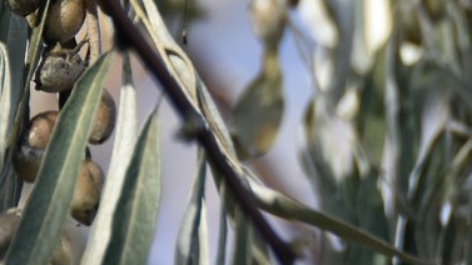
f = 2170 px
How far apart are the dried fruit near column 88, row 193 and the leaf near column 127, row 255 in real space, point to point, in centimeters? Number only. 1.9
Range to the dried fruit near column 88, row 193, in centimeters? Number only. 45.2
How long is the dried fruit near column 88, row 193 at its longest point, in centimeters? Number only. 1.3
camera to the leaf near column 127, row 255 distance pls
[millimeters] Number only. 438
